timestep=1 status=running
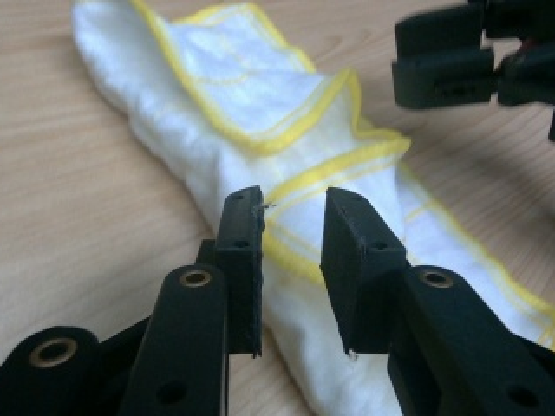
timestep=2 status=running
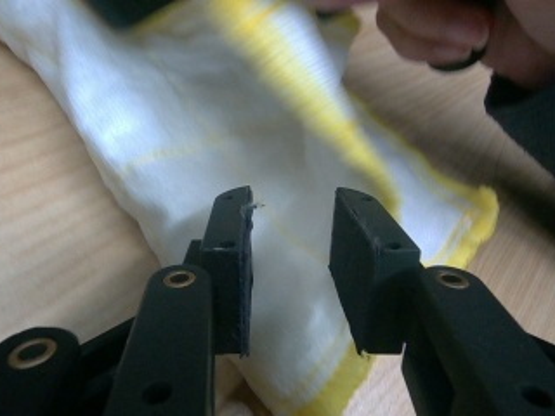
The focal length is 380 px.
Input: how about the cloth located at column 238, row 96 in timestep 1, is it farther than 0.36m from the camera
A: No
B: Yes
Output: A
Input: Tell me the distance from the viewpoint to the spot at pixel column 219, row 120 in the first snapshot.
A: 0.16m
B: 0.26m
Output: A
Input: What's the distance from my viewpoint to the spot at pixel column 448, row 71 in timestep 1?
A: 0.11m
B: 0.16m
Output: B
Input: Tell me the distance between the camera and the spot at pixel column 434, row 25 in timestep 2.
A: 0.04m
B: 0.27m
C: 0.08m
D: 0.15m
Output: D
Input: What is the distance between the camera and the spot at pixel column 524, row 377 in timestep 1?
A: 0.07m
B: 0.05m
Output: B
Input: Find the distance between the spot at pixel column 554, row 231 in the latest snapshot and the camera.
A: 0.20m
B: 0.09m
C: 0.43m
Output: A
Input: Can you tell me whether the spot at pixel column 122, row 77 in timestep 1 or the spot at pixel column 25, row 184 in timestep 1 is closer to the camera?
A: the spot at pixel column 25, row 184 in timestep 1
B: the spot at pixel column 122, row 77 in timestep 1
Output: A
